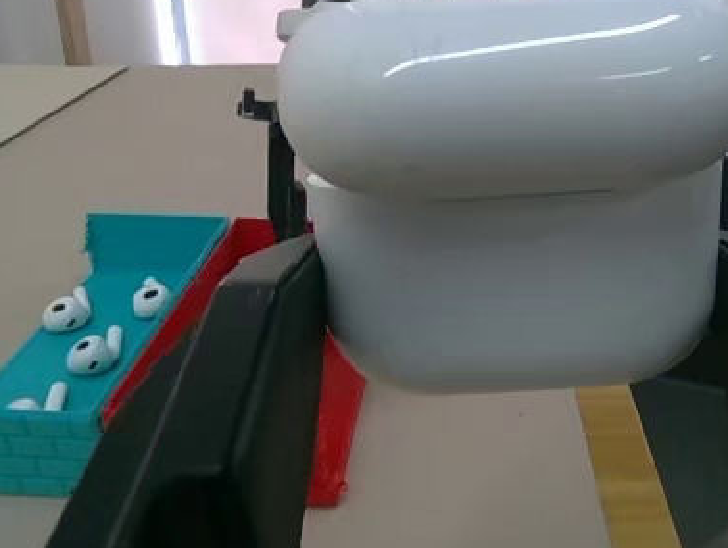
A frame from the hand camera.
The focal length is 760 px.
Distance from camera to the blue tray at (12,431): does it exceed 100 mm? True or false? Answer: true
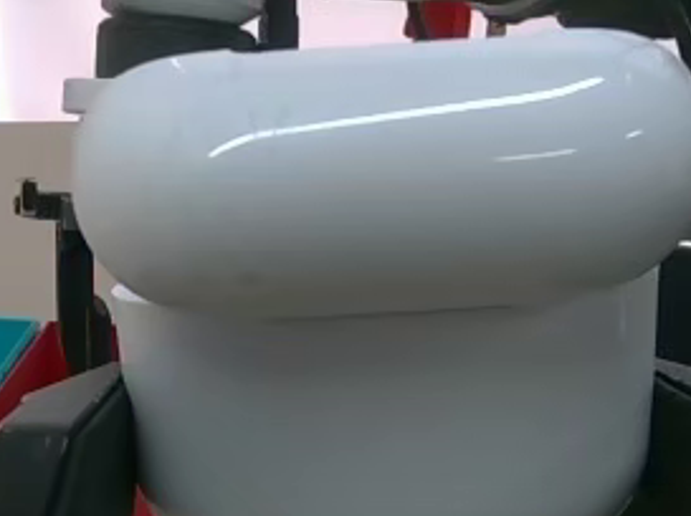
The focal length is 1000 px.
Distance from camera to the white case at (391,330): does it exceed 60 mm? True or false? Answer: true
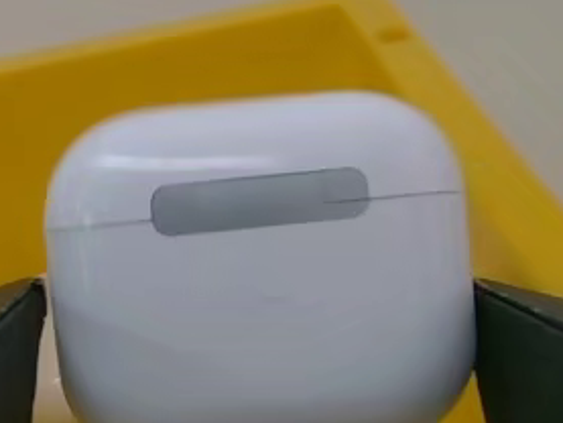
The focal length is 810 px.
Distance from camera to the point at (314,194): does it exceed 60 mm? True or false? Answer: true
